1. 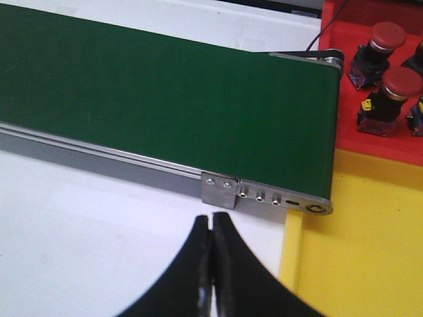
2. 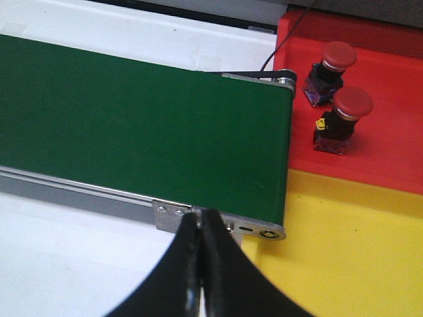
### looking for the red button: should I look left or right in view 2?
right

